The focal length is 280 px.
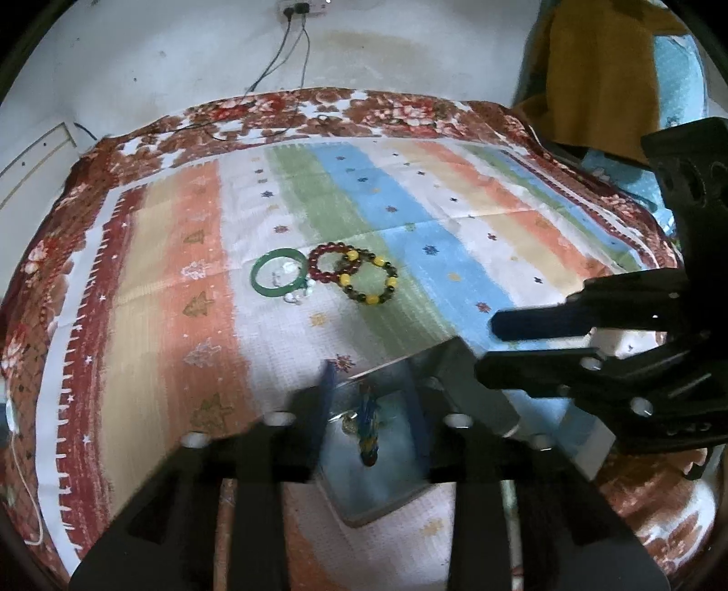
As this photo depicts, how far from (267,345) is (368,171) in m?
0.441

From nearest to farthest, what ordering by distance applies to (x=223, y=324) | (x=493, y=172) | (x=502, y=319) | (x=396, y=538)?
(x=502, y=319), (x=396, y=538), (x=223, y=324), (x=493, y=172)

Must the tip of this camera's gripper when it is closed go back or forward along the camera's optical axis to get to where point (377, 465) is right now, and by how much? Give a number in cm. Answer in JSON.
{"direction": "forward", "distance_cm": 7.3}

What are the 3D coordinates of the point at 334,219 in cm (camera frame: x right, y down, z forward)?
(-5.4, -12.7, 42.4)

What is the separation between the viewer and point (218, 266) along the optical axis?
32.9 cm

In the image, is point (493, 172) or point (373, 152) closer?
point (373, 152)

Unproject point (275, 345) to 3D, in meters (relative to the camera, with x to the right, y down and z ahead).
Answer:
(-0.094, 0.045, 0.267)

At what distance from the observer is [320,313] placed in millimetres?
304

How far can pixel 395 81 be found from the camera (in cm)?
91.2

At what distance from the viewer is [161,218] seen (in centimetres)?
38.2

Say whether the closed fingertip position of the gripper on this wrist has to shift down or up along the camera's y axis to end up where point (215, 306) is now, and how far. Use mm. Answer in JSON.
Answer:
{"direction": "up", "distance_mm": 28}

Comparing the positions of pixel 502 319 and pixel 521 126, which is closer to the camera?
pixel 502 319

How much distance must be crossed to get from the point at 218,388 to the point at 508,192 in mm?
714

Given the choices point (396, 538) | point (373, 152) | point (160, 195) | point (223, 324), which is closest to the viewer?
point (396, 538)

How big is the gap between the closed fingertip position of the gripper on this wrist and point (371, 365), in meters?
0.141

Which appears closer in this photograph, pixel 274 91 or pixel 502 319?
pixel 502 319

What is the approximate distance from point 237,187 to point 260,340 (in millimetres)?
349

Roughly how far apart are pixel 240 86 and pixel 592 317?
45.88 inches

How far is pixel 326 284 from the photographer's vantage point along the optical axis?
13.11 inches

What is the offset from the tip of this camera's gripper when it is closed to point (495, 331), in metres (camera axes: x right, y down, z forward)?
(0.067, -0.018, 0.006)

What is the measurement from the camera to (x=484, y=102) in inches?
39.56

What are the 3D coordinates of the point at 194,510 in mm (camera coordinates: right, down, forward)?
(-41, 50, 43)

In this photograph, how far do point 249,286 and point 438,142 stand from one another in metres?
0.775

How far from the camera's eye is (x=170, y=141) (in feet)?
1.886

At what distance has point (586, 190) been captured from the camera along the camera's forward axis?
0.768 meters

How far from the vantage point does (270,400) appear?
0.744 ft

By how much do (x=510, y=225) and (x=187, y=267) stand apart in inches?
22.24
